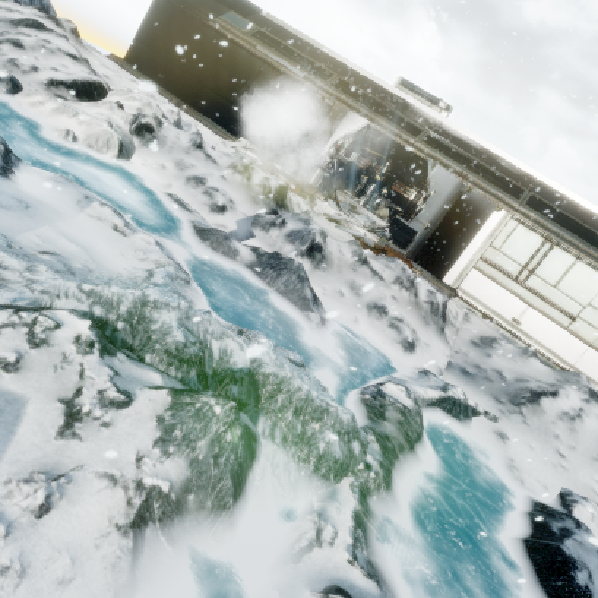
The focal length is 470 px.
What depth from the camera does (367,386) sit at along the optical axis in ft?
23.0

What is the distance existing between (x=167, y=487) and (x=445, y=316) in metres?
9.39

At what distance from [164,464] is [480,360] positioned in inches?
352

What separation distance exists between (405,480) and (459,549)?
3.03 feet

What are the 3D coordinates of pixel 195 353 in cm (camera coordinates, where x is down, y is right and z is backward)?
(49, -100, -460)

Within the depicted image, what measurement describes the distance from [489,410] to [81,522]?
8021 millimetres

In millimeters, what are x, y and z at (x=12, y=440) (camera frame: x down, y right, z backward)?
(868, -1800, -3045)

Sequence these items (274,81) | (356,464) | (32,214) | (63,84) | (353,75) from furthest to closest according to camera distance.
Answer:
(353,75) > (274,81) > (63,84) > (32,214) > (356,464)

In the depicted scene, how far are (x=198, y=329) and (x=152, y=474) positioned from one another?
1818mm

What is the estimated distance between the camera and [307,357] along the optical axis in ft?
24.2

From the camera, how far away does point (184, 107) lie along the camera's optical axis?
1521cm

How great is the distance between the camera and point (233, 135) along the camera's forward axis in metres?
15.5

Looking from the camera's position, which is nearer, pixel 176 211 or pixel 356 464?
pixel 356 464

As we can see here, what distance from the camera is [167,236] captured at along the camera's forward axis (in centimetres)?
805

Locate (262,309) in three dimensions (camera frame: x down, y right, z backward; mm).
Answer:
(129, -628, -8104)

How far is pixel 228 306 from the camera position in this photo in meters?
7.57

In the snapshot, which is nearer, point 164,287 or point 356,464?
point 356,464

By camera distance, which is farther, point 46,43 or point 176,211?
point 46,43

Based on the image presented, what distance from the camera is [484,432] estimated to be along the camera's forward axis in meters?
8.57

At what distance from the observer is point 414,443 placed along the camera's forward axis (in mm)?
6504

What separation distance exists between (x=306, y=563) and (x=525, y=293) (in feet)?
37.9

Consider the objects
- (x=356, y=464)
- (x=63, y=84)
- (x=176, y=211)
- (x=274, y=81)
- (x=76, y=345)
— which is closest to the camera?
(x=76, y=345)

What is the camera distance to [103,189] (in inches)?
339
